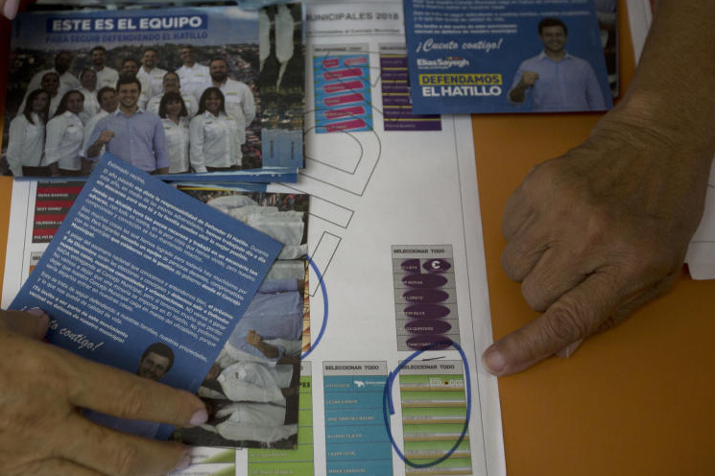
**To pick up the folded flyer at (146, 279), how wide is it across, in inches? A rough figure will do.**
5 inches

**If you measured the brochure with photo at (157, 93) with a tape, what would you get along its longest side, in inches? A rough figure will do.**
Around 8 inches, longest side.

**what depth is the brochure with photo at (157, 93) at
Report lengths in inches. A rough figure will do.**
Estimated at 21 inches.

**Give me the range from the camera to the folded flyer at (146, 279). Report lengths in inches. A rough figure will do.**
Maybe 20 inches.

